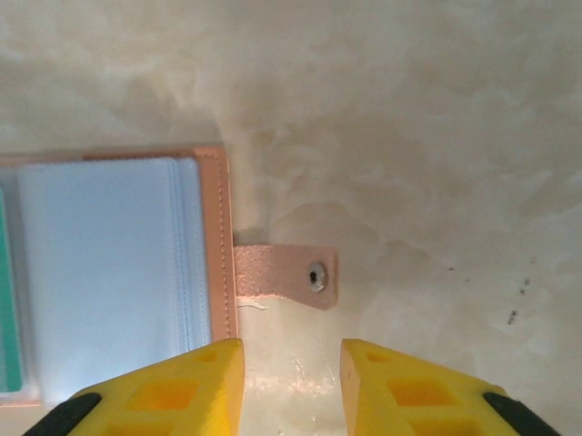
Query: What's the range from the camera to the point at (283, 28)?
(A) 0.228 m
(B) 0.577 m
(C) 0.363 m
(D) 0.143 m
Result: D
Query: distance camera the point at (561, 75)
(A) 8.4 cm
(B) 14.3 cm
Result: B
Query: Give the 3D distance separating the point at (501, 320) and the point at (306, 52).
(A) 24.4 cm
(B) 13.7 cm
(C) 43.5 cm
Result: B
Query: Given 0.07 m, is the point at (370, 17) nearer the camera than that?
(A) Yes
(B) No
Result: B
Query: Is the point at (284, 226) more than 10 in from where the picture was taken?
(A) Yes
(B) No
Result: B
